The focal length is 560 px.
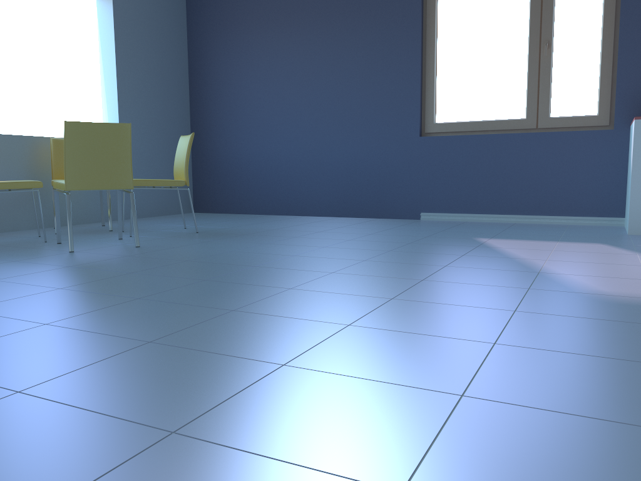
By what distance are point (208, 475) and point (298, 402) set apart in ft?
0.90

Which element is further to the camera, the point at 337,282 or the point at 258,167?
the point at 258,167

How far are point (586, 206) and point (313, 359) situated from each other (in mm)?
3654

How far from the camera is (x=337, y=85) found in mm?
5039

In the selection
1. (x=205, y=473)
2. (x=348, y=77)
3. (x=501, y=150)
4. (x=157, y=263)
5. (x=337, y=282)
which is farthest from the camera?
(x=348, y=77)

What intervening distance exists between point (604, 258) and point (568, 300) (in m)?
1.02

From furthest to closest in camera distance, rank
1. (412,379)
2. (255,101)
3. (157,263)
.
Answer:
1. (255,101)
2. (157,263)
3. (412,379)

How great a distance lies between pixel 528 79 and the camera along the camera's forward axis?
14.3 feet

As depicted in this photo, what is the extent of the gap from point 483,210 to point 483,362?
3.53 meters

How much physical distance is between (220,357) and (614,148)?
3831 mm

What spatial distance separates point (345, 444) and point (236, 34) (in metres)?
5.24

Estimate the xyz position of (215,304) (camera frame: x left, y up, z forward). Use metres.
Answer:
(0.34, -0.20, 1.79)

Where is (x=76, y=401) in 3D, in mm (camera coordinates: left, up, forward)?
(453, -299, 1029)

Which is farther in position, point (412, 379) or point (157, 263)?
point (157, 263)

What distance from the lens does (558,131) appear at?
4263mm

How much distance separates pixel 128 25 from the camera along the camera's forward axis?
503 centimetres

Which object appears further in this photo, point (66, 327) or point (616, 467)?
point (66, 327)

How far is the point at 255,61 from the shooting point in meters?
5.40

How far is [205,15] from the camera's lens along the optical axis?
5602 millimetres

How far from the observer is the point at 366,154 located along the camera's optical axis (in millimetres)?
4986

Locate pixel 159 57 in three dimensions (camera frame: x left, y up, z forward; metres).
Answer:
(1.56, 1.78, 5.40)

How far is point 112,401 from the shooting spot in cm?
103

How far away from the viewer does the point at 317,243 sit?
3297mm
